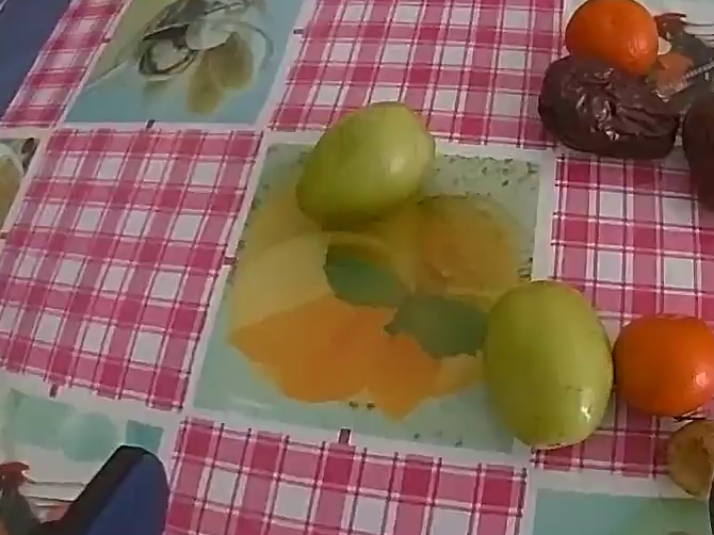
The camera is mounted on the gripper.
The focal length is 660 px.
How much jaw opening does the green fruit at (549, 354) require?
3.8 cm

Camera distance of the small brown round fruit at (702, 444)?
18.2 cm

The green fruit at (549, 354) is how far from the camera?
18.5 cm

